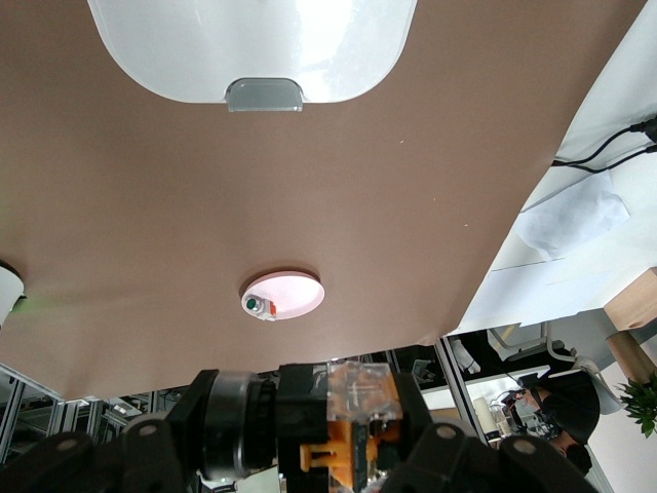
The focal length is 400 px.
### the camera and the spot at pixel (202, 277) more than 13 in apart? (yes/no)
Yes

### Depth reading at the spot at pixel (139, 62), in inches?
Around 11.9 in

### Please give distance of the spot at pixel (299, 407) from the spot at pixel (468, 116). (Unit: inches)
Around 22.5 in

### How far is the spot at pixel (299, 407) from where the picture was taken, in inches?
Around 4.9 in

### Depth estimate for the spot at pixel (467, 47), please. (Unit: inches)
Around 19.8 in

